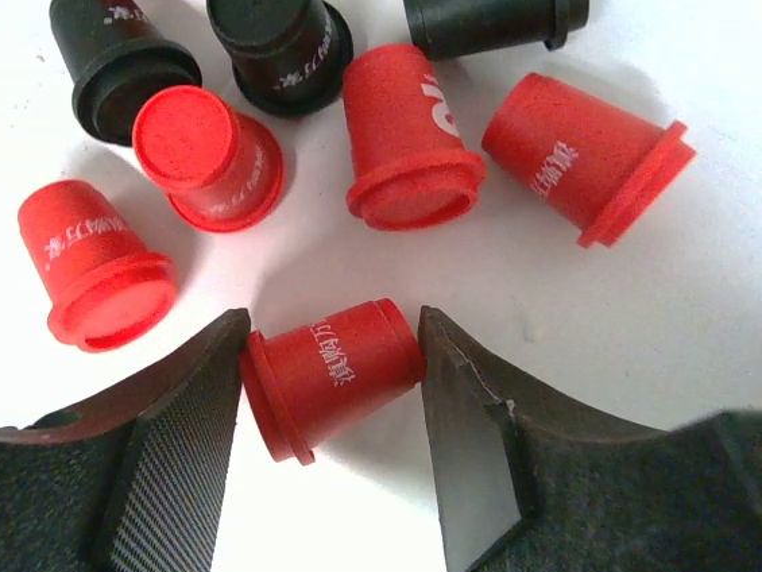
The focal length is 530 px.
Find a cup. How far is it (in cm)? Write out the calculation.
Pixel: (598, 162)
Endpoints: (520, 81), (652, 203)
Size in pixels = sqrt((652 - 520)**2 + (203 - 81)**2) = 180 px
Physical size ~ 4.3 cm
Distance = focal length * physical size / size in pixels = 530 * 4.3 / 180 = 12.7 cm
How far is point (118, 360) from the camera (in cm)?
16.6
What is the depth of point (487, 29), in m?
0.136
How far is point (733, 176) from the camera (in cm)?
14.6
